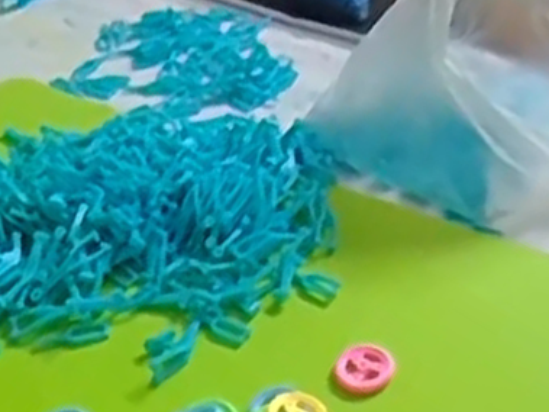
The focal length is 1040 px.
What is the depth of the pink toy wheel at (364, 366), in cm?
54.3
